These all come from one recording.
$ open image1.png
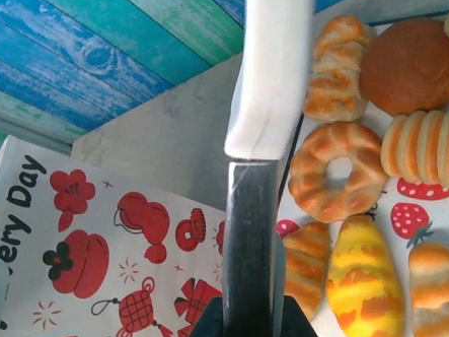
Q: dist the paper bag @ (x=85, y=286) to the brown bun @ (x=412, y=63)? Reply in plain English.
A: In the real scene, the paper bag @ (x=85, y=286) and the brown bun @ (x=412, y=63) are separated by 13.2 inches, point to point.
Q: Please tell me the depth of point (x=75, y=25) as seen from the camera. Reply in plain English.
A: Relative to the camera, point (x=75, y=25) sits at a depth of 23.8 inches.
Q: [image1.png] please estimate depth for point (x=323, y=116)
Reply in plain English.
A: Along the camera's viewing axis, point (x=323, y=116) is 15.8 inches out.
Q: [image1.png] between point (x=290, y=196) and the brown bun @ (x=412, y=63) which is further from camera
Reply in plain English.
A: Seen from the camera, of point (x=290, y=196) and the brown bun @ (x=412, y=63) the further one is point (x=290, y=196).
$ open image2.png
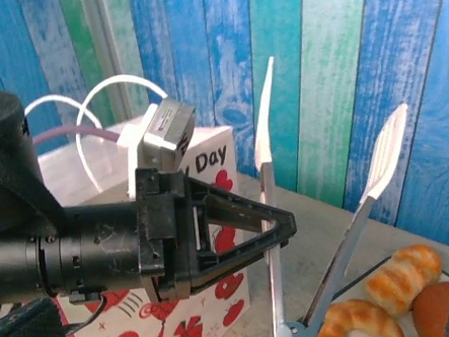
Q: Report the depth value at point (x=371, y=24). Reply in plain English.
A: From the viewpoint of this photo, point (x=371, y=24) is 20.8 inches away.
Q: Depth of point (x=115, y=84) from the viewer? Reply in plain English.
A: The distance between the lens and point (x=115, y=84) is 36.0 inches.
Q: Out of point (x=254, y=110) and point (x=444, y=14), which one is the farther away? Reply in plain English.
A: Ranking point (x=254, y=110) and point (x=444, y=14) by depth, the farther comes out as point (x=254, y=110).
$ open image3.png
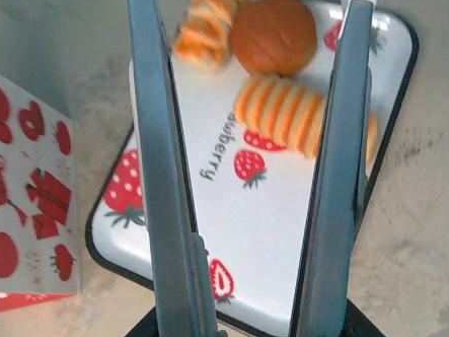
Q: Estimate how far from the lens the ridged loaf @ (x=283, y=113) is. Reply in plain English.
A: From the look of it, the ridged loaf @ (x=283, y=113) is 15.0 inches from the camera.
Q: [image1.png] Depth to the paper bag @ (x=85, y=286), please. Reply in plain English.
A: The range from the camera to the paper bag @ (x=85, y=286) is 13.0 inches.
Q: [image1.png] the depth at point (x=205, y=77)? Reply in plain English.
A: Point (x=205, y=77) sits 25.0 inches from the camera.
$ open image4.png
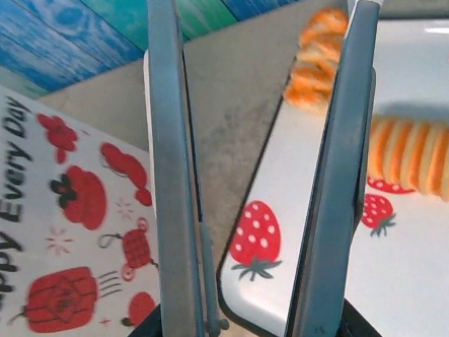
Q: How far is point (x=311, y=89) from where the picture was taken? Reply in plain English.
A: The camera's distance to point (x=311, y=89) comes out to 16.2 inches.
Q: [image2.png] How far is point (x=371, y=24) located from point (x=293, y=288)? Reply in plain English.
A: The distance of point (x=371, y=24) from point (x=293, y=288) is about 14.8 inches.
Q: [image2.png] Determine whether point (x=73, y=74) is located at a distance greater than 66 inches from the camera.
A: No
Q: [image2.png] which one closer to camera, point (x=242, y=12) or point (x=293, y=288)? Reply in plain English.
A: Of point (x=242, y=12) and point (x=293, y=288), the camera is closer to point (x=293, y=288).
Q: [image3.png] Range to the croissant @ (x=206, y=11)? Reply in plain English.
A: Looking through the camera, the croissant @ (x=206, y=11) is about 17.0 inches away.
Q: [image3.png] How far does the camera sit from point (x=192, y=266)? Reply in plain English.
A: The depth of point (x=192, y=266) is 3.1 inches.
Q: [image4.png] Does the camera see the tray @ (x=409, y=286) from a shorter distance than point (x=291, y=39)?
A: Yes
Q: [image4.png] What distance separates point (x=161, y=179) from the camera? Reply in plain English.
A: The distance from the camera to point (x=161, y=179) is 3.4 inches.
